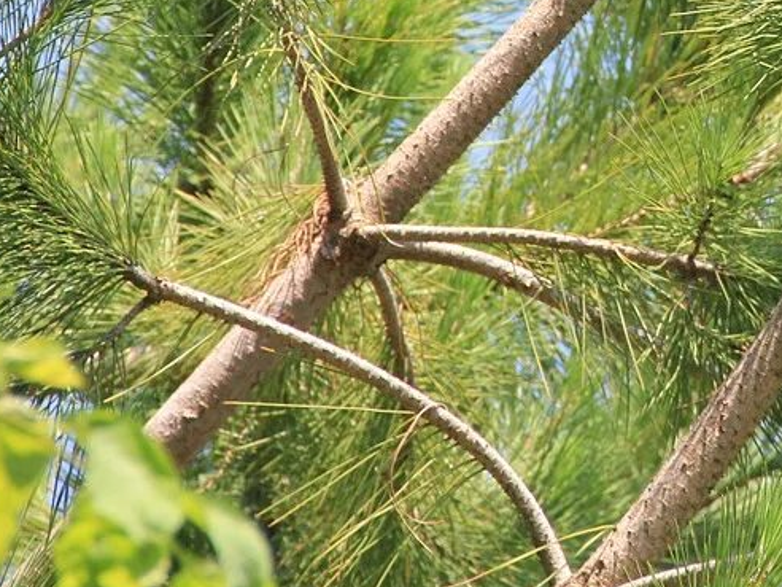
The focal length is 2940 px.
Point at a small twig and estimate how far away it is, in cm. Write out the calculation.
Location: (391, 387)
Opposite edges: (131, 269), (571, 567)
Apparent span = √((571 − 131)² + (567 − 269)²) = 531 px
Actual span ≈ 37.4 cm
Distance from the camera = focal length × actual span ÷ apparent span = 2940 × 37.4 ÷ 531 = 207.1 cm
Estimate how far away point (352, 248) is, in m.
2.32
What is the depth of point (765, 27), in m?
1.99
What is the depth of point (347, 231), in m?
2.32
